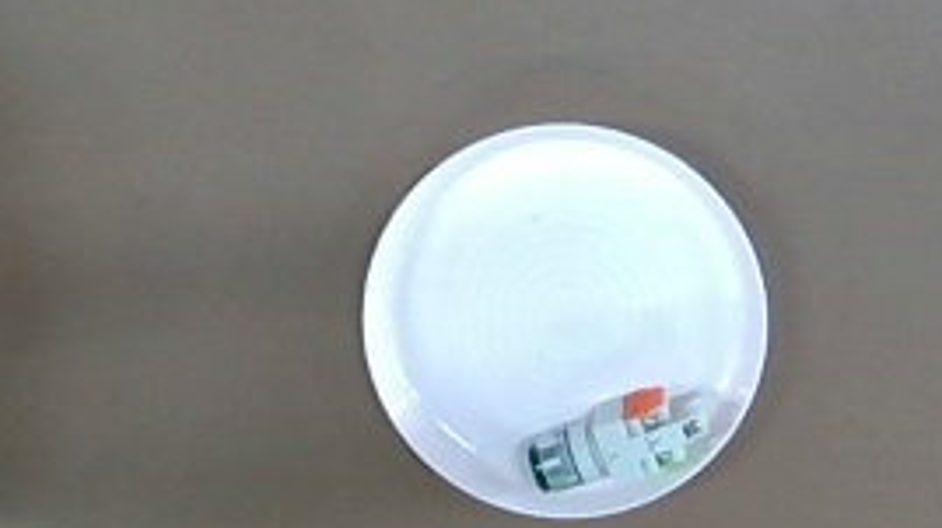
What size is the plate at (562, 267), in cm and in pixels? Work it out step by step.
Physical span ≈ 18.4 cm
Edge pixels: (362, 319), (765, 319)
Apparent span = 765 - 362 = 403 px
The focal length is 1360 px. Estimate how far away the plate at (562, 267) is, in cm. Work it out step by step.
Distance from the camera = focal length · physical span / apparent span = 1360 · 18.4 / 403 = 62.1 cm
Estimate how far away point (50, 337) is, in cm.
64.0
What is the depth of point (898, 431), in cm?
64.4
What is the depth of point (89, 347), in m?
0.64
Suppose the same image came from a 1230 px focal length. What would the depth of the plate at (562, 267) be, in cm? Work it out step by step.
Distance from the camera = focal length · physical span / apparent span = 1230 · 18.4 / 403 = 56.2 cm
